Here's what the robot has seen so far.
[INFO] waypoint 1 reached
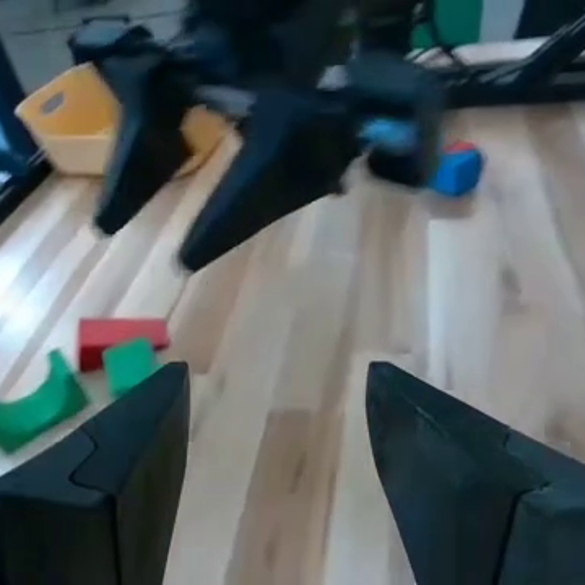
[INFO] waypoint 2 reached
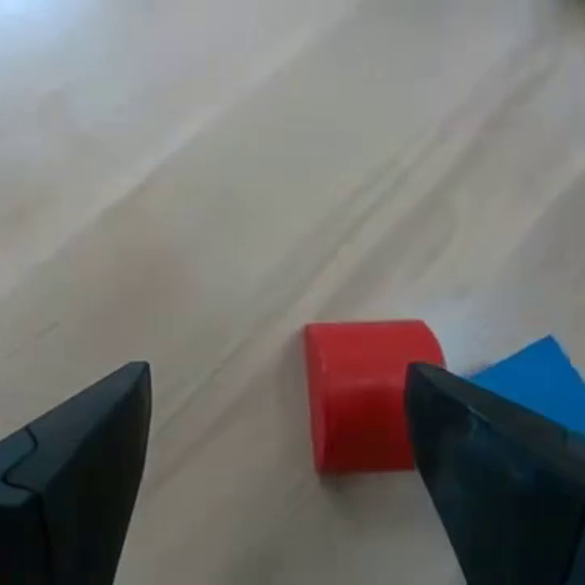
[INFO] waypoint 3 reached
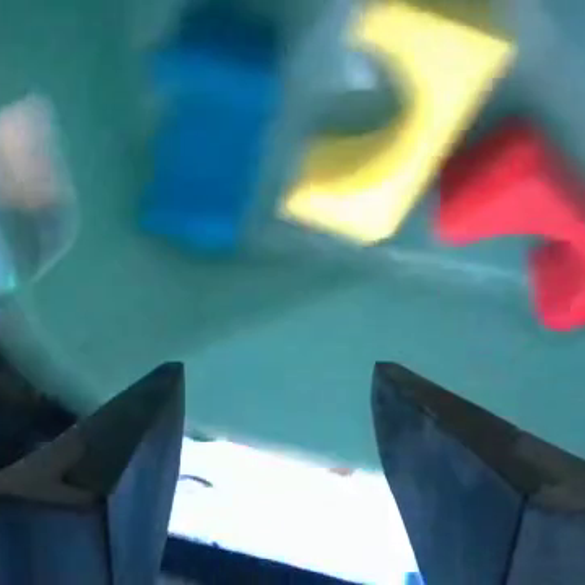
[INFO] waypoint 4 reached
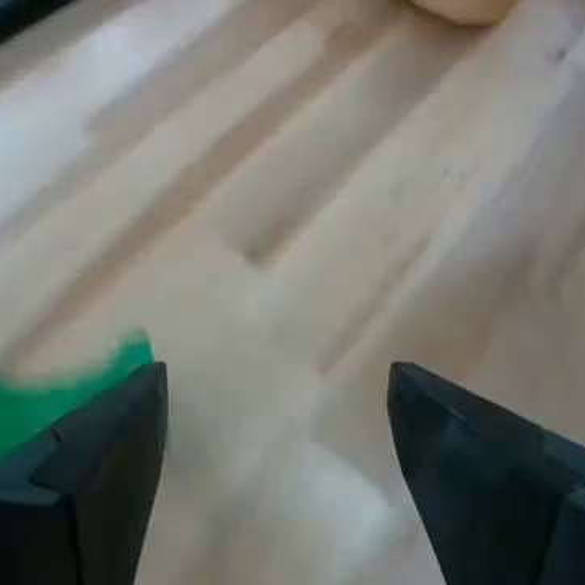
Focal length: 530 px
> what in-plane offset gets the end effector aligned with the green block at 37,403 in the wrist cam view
0.073 m to the left, 0.033 m down
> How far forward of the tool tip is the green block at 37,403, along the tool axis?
0.048 m
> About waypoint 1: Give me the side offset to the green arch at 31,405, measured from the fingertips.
0.137 m to the left
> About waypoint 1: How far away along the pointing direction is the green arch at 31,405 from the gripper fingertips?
0.185 m
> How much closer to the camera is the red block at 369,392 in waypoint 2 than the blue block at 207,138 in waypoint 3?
0.024 m
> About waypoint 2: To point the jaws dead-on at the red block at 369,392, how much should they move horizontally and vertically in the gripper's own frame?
0.021 m to the right, 0.007 m down
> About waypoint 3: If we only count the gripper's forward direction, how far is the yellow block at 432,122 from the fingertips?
0.033 m
